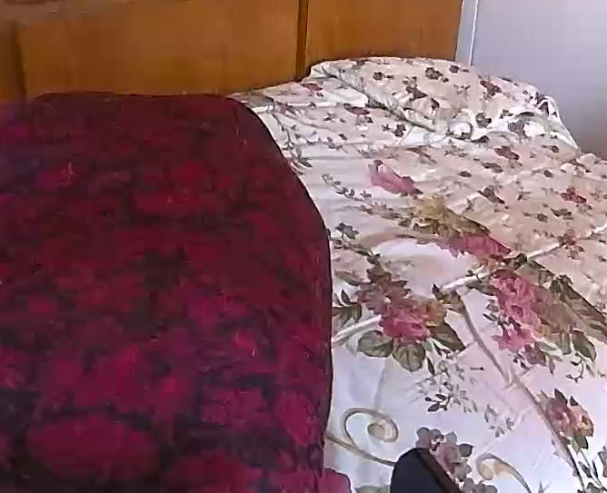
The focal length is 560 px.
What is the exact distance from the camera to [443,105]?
684 mm

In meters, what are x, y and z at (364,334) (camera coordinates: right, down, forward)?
(0.036, 0.049, 0.321)

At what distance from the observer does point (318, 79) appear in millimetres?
743

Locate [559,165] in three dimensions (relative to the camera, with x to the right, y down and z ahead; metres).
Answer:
(0.326, -0.104, 0.652)

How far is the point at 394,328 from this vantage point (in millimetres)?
332

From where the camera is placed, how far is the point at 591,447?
10.75 inches

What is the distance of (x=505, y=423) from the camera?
280 millimetres

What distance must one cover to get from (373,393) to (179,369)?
161 mm

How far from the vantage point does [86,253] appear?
0.17m

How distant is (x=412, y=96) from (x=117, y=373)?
0.64 metres

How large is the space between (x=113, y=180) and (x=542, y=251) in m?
0.37

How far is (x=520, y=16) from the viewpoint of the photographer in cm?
90.2

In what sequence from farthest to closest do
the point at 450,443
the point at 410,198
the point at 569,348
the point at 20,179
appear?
the point at 410,198
the point at 569,348
the point at 450,443
the point at 20,179

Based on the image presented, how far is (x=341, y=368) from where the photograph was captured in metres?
0.29

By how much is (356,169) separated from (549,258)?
198 mm

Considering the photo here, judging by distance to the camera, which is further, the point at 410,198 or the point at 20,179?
the point at 410,198

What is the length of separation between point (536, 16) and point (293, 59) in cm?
46.9

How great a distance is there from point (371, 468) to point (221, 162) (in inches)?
5.86

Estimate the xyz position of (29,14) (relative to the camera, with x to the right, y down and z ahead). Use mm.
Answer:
(-273, -256, 510)

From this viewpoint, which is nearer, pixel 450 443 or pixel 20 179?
pixel 20 179

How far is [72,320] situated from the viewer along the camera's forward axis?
14.2 centimetres

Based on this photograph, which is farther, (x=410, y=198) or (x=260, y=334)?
(x=410, y=198)

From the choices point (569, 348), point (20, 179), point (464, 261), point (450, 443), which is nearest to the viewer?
point (20, 179)
